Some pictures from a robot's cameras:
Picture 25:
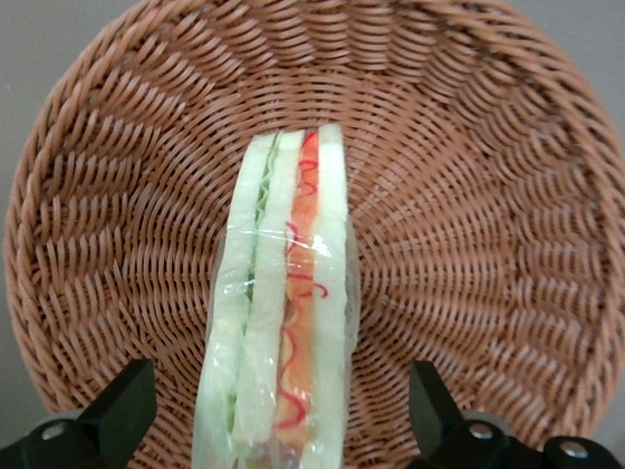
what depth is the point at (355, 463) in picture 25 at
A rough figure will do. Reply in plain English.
About 0.25m.
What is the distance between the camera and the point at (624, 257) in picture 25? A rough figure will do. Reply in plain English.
Estimated at 0.19m.
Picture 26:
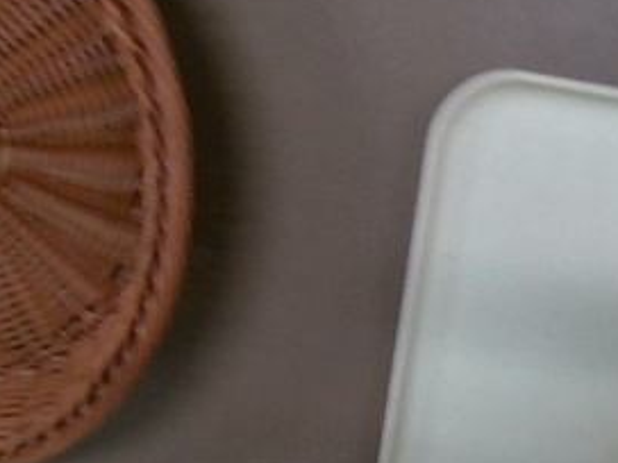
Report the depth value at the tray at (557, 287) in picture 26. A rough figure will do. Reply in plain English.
0.36m from the camera.
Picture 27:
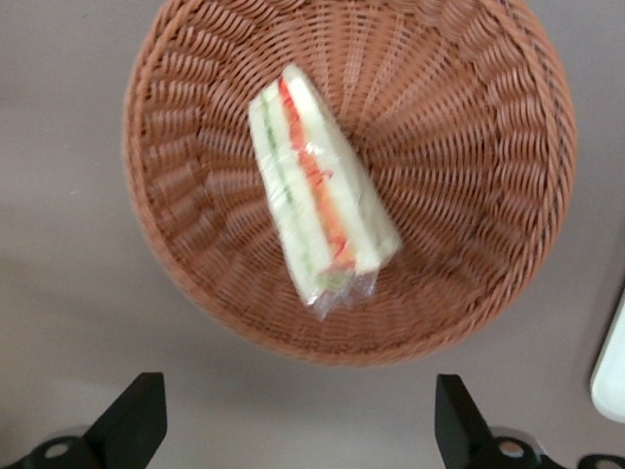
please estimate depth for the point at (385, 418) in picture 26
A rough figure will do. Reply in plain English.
Approximately 0.39m.
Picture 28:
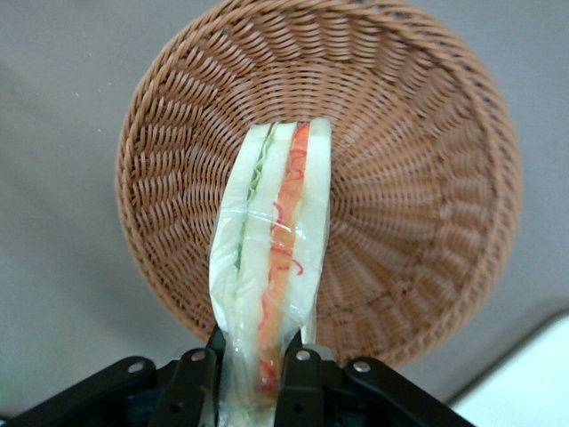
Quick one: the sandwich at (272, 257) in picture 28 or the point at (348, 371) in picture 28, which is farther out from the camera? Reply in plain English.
The sandwich at (272, 257) in picture 28.
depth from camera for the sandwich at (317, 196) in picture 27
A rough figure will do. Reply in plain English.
I'd estimate 0.26m.
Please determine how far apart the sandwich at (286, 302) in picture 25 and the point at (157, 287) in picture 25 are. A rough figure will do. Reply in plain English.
It comes to 0.12m.
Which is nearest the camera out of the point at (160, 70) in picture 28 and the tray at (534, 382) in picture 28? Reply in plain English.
The point at (160, 70) in picture 28 is closer.
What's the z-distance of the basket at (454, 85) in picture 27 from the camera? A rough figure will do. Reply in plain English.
It's 0.30m away.
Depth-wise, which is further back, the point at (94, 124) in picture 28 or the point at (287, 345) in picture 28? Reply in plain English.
the point at (94, 124) in picture 28
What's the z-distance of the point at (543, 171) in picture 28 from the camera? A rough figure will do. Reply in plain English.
Estimated at 0.27m.
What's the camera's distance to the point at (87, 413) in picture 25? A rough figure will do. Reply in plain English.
Maybe 0.12m.
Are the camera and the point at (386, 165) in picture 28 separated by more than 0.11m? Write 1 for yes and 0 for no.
1
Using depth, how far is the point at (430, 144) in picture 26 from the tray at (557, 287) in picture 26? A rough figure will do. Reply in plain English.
Close to 0.08m.
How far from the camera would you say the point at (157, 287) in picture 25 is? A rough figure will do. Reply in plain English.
Looks like 0.25m.
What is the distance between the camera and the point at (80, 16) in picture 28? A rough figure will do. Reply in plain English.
The point at (80, 16) in picture 28 sits about 0.30m away.
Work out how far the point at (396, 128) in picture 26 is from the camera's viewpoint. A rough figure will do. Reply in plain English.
That's 0.38m.
